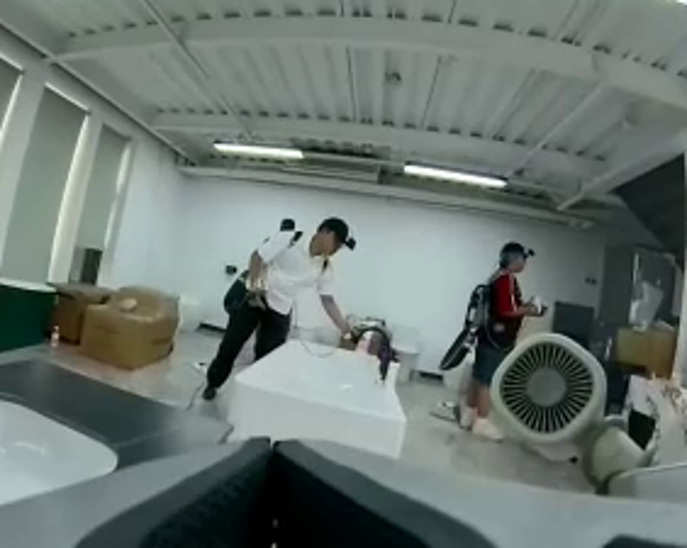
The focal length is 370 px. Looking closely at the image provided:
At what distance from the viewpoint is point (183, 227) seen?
492.4 cm

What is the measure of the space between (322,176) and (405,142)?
1.327 meters

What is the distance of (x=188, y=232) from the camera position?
193.95 inches

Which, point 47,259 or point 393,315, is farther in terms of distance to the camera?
point 393,315

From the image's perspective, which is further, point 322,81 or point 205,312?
point 205,312

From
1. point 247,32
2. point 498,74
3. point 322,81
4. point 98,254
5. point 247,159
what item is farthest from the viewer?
point 247,159

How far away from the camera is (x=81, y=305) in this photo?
282.4cm

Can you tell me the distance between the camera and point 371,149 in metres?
4.624

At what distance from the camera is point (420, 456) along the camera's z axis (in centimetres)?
252.0

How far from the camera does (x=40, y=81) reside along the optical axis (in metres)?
2.461

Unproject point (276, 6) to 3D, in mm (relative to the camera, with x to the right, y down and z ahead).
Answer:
(-401, -1865, 2168)

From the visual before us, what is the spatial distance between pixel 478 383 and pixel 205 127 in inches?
158.72

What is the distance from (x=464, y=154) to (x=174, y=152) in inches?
154.53

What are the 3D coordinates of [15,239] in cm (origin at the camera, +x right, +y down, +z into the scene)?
(-311.4, -31.9, 265.8)

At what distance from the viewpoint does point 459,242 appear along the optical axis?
4974 mm

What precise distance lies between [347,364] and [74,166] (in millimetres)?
3539

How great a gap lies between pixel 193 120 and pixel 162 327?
101.30 inches

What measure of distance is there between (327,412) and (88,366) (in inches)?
87.45

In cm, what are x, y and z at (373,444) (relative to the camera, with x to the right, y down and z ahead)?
(14.1, 70.6, 146.6)

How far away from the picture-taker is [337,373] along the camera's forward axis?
210.2cm

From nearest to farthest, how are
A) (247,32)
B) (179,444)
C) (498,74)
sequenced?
(179,444)
(247,32)
(498,74)

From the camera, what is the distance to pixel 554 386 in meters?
0.229

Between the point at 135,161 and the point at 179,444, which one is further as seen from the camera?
the point at 135,161
